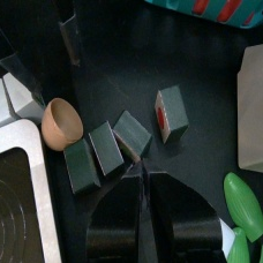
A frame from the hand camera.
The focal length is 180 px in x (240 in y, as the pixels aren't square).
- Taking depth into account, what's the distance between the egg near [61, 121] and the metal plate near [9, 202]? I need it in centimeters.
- Approximately 7.5cm
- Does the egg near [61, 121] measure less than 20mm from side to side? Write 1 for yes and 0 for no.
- 0
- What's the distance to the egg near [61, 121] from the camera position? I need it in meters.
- Approximately 0.187m
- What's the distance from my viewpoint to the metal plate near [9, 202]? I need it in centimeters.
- Approximately 17.0cm
